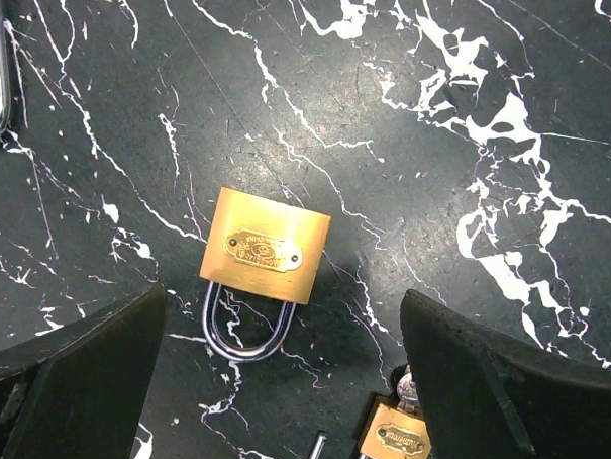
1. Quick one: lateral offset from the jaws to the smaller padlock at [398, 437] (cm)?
It comes to 5.3 centimeters right.
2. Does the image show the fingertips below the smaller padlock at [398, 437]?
No.
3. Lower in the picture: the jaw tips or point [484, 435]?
In the picture, point [484, 435] appears lower than the jaw tips.
